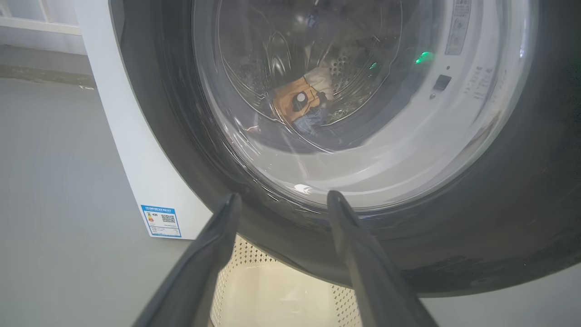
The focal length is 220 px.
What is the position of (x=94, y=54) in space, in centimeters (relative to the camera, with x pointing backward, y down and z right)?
(-25.4, -12.9, -24.2)

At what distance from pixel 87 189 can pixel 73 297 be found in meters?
0.286

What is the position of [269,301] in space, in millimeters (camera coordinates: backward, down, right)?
(-448, 295, -44)

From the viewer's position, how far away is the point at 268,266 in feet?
1.638

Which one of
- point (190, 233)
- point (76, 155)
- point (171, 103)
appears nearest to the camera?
point (171, 103)

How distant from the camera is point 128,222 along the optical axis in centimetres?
50.8

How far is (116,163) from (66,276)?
0.325 metres

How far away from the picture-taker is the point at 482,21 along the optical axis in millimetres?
265

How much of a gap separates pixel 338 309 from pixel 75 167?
78.0 centimetres

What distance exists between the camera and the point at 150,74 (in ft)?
0.790

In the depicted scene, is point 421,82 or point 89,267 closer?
point 421,82

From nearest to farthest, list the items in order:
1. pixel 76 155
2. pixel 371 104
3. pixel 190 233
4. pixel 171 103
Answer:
pixel 171 103, pixel 371 104, pixel 190 233, pixel 76 155

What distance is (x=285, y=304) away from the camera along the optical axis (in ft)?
1.475

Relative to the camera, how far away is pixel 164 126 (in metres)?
0.275

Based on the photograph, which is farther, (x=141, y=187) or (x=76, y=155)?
(x=76, y=155)

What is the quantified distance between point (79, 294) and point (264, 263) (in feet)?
1.158

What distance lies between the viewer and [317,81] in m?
0.394

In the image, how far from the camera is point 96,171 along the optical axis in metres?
0.597

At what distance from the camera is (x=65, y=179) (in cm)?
56.0

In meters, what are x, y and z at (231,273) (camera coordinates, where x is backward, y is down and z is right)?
(-0.465, 0.245, -0.128)

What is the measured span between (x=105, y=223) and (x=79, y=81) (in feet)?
2.136

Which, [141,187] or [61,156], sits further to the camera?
[61,156]

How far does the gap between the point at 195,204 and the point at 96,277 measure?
0.802ft
